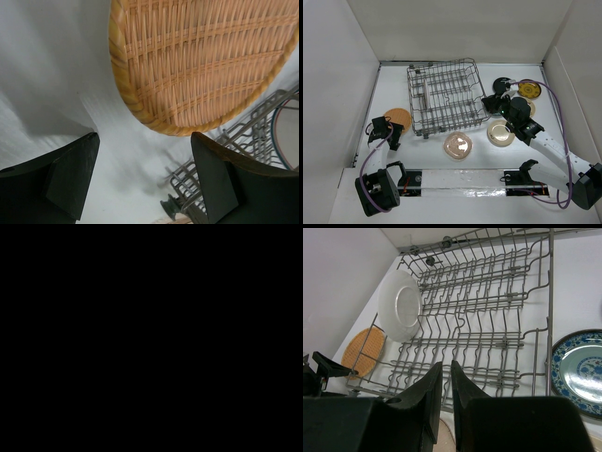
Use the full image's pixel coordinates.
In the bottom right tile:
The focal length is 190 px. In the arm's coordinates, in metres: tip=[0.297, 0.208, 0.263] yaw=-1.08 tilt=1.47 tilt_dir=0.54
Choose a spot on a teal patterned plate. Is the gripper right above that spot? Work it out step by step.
Teal patterned plate: pixel (578, 371)
Where the gripper would land: (509, 418)
Gap right in the image ≈ 0.128 m
Gap up in the image ≈ 0.061 m
Image right, in the arm's axes = (cos(yaw), sin(yaw)) = (cos(-1.08), sin(-1.08)) = (0.471, -0.882)
Image up, in the arm's axes = (-sin(yaw), cos(yaw)) = (0.882, 0.471)
Move = gap right × image right + gap up × image up = 0.128 × (0.471, -0.882) + 0.061 × (0.882, 0.471) = (0.114, -0.084) m
Goal = tip + move = (0.297, 0.208) + (0.114, -0.084) = (0.411, 0.124) m
Distance to move = √(0.114² + (-0.084)²) = 0.142 m
Lined up (within 0.02 m)? 0.142 ≥ 0.02, so no
